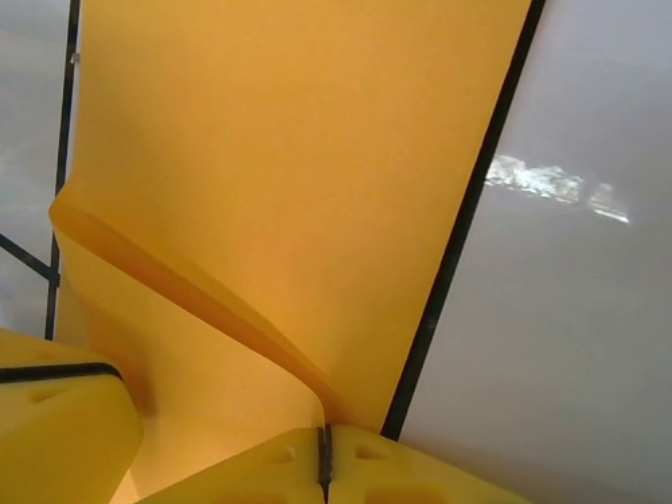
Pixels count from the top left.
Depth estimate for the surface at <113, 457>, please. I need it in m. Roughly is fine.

Close to 0.09m.

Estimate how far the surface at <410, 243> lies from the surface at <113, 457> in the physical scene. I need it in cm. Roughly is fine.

It comes to 7cm.

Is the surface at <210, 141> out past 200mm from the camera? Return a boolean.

False

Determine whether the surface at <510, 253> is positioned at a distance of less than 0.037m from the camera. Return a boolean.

False

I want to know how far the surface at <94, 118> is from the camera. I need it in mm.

Roughly 117mm.

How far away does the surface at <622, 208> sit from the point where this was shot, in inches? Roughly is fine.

3in or so.

